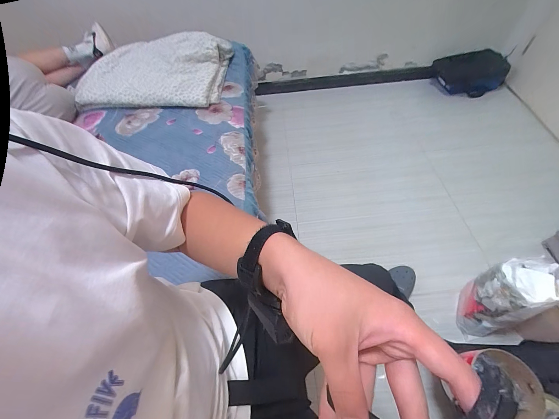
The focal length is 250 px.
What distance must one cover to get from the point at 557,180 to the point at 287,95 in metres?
1.481

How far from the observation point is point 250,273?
23.5cm

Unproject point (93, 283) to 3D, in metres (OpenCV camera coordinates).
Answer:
(-0.149, 0.059, 0.196)

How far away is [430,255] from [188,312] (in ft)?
3.526

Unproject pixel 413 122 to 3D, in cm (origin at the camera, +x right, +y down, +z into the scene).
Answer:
(77.7, -50.9, 143.1)

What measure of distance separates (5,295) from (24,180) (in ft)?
0.262

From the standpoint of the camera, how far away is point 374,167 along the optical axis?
4.361ft

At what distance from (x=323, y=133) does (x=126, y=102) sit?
101.7cm

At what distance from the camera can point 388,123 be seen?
1484 millimetres

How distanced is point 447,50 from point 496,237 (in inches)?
42.39

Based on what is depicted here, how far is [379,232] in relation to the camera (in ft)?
3.806

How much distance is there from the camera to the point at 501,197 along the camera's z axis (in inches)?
44.85

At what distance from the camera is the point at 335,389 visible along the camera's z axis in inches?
6.17

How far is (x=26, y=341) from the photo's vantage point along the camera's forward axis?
14.3 cm

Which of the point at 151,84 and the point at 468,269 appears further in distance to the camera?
the point at 468,269

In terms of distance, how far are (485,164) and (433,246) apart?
1.814 ft

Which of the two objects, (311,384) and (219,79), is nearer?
(311,384)

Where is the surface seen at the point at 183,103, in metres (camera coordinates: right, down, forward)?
(-0.352, -0.390, 0.906)

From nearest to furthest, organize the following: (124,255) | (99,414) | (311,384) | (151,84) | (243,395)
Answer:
1. (99,414)
2. (124,255)
3. (243,395)
4. (311,384)
5. (151,84)

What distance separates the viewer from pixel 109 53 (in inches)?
43.91

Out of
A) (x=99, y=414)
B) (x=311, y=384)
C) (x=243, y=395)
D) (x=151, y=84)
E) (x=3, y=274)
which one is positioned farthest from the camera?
(x=151, y=84)

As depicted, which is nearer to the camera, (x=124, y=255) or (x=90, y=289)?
(x=90, y=289)

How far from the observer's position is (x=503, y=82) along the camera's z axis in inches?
57.67
